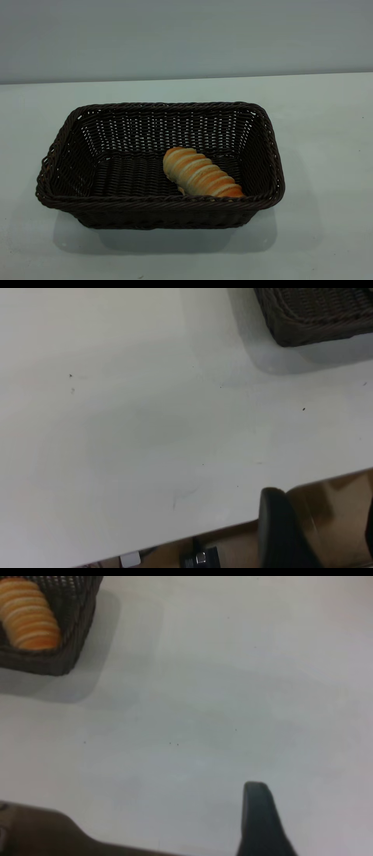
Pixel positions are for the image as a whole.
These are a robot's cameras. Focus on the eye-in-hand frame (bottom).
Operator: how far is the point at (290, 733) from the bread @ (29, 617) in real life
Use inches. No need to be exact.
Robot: Roughly 15 in in a straight line.
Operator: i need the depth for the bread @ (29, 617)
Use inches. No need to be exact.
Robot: The depth is 18 in.
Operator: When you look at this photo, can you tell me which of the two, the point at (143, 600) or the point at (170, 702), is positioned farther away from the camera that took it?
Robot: I'd go with the point at (143, 600).
